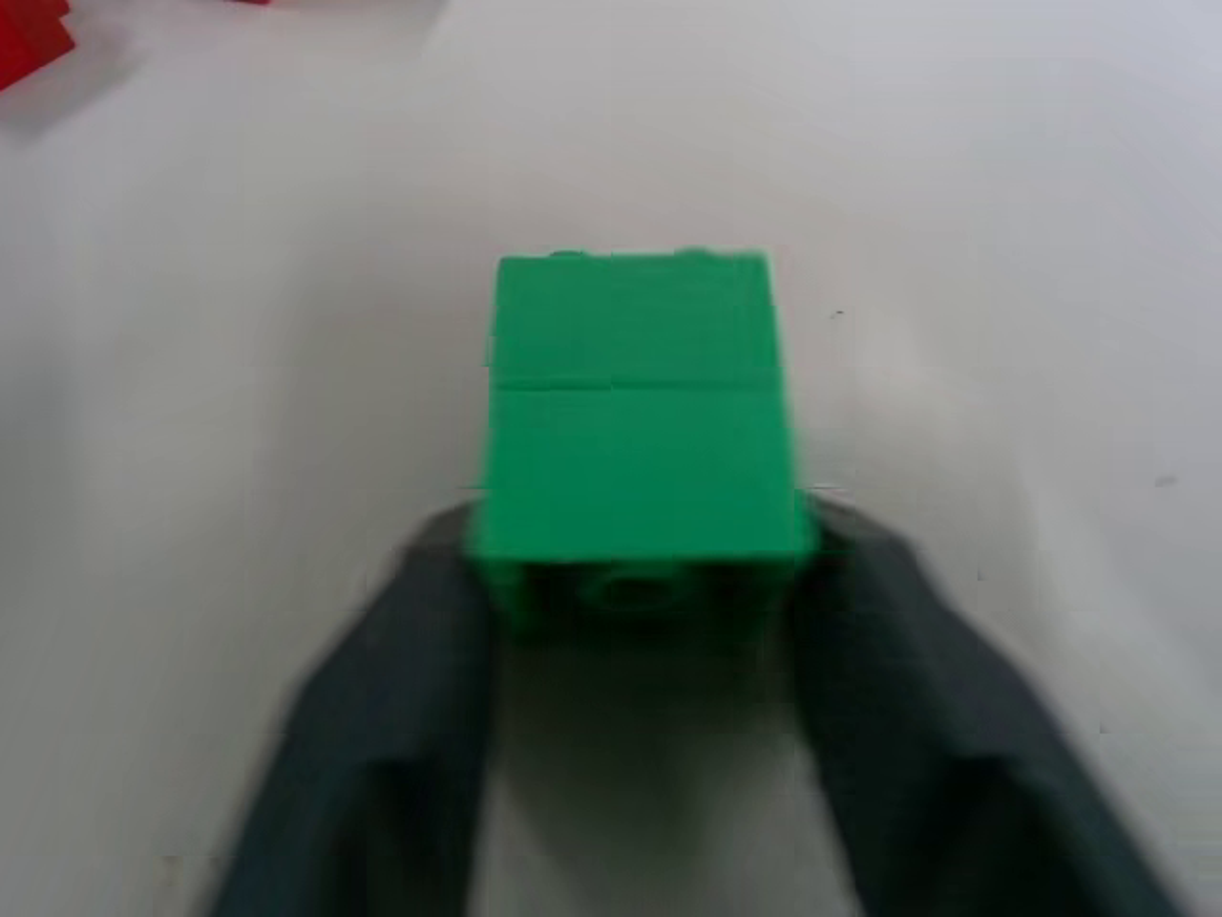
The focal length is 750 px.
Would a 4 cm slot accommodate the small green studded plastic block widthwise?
Yes.
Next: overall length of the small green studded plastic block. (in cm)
4.3 cm.
